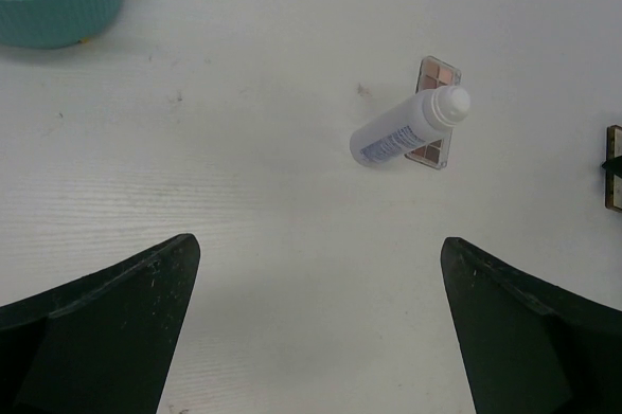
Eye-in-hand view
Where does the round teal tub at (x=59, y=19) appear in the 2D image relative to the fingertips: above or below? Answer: Above
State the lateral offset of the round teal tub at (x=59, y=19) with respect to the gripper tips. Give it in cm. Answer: 19.3 cm to the left
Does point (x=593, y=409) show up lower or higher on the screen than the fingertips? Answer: Lower
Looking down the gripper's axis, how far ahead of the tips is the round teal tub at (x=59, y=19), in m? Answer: About 0.201 m
